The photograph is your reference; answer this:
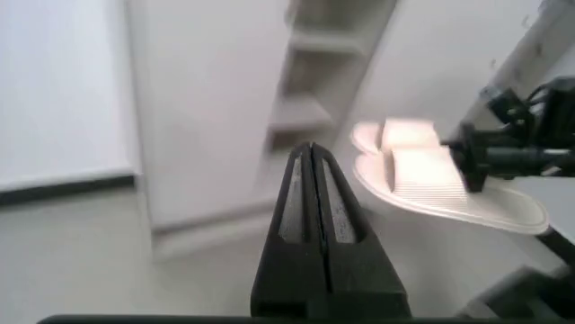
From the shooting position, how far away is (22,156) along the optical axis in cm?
59.3

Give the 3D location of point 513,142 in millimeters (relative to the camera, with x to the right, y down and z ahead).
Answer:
(223, -21, 285)

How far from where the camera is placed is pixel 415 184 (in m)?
0.276

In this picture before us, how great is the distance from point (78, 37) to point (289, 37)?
378 mm

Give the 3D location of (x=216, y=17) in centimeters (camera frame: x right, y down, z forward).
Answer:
(-9.0, -18.9, 37.6)

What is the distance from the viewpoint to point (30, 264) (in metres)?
0.615

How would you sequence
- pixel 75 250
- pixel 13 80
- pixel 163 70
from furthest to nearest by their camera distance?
pixel 75 250 > pixel 13 80 > pixel 163 70

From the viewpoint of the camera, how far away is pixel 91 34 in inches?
20.37

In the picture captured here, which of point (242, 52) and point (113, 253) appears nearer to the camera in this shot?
point (242, 52)

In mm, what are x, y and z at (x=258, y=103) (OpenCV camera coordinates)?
(-49, -105, 503)

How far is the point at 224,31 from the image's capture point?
1.293 feet

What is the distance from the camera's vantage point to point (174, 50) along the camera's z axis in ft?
1.235

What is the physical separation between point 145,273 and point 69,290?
0.471 ft

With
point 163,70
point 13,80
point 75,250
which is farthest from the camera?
point 75,250

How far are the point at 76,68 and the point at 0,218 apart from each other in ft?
1.345

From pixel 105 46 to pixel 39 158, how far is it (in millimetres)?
289

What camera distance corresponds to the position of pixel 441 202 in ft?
0.894

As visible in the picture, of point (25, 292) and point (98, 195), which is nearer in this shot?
point (25, 292)

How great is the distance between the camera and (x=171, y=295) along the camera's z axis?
25.55 inches

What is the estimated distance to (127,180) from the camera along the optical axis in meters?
0.758

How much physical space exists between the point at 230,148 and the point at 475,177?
1.285 ft

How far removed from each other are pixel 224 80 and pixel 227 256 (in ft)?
1.555

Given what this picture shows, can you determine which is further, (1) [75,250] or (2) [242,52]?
(1) [75,250]
